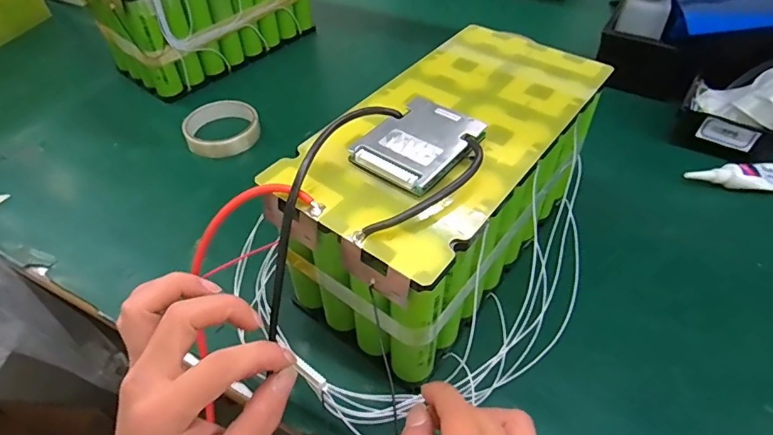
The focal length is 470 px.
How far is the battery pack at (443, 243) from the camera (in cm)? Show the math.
Opposite edges: (544, 44), (331, 328)
True span ≈ 28.9 cm
Span in pixels = √((544 - 331)² + (328 - 44)²) = 355 px
Depth = focal length × true span / span in pixels = 470 × 28.9 / 355 = 38.3 cm
